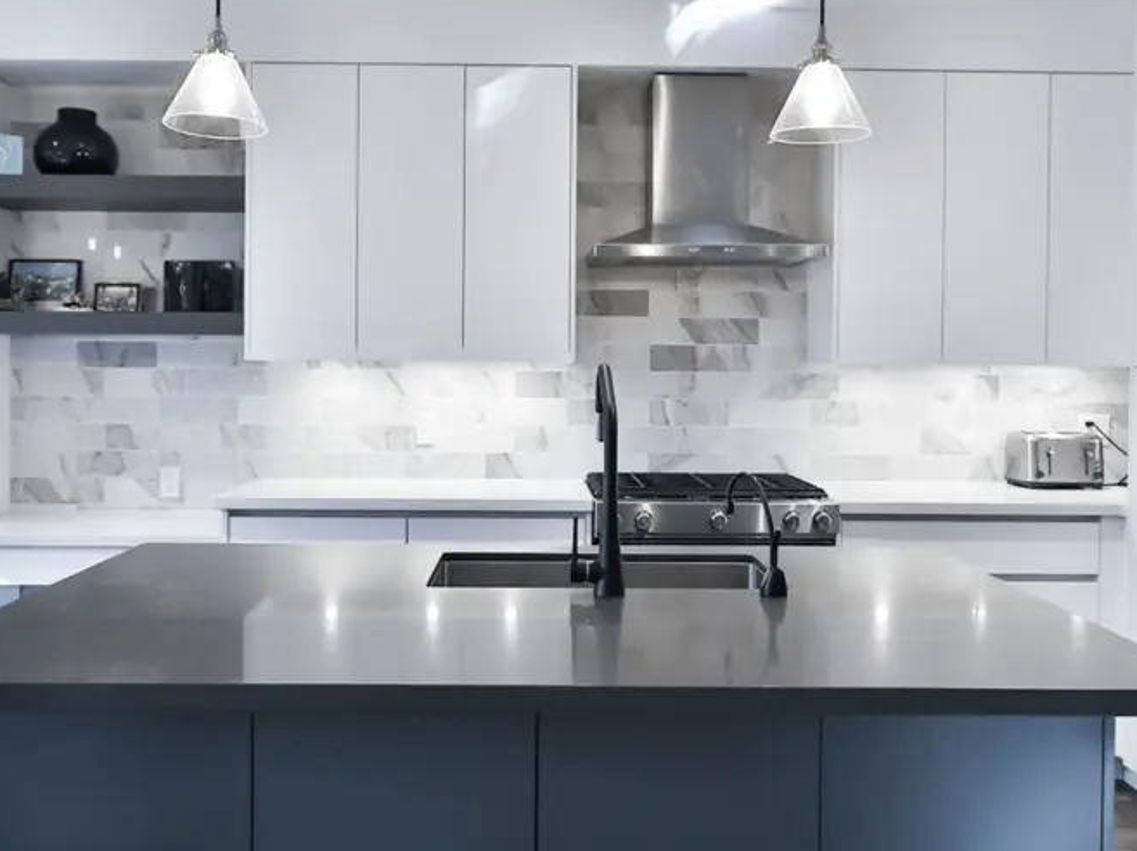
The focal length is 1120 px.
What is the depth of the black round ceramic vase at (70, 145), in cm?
406.6
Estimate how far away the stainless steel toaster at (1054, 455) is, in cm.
413.7
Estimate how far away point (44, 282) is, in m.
4.266
